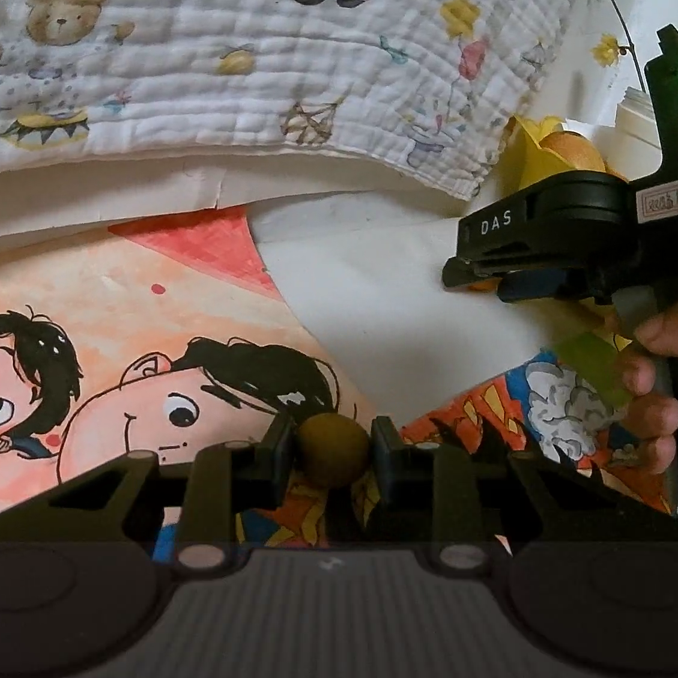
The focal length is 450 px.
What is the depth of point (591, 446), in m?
0.200
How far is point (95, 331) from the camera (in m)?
0.190
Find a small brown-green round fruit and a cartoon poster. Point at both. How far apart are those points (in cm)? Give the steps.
Small brown-green round fruit: at (332, 443), depth ≈ 14.2 cm
Cartoon poster: at (19, 370), depth ≈ 16.1 cm
Offset in the image plane ≈ 14.1 cm
Depth offset = 16.1 - 14.2 = 1.9 cm
Distance = √(offset in the image plane² + depth offset²) = √(14.1² + 1.9²) = 14.2 cm
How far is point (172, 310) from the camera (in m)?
0.212
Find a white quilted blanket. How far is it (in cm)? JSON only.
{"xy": [19, 33], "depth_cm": 10.6}
